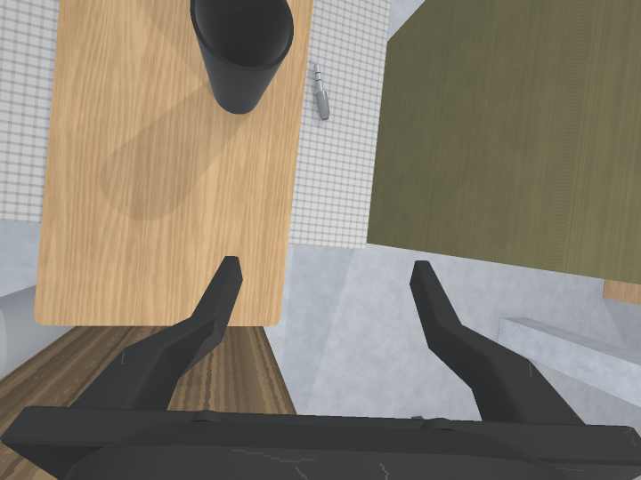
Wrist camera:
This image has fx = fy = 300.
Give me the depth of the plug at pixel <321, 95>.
Somewhere near 32.4 cm.
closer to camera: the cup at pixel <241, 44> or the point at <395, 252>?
The cup at pixel <241, 44>.
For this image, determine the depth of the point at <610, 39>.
Maybe 43.9 cm.
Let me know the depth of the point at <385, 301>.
It's 130.3 cm away.
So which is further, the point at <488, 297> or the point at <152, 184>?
the point at <488, 297>
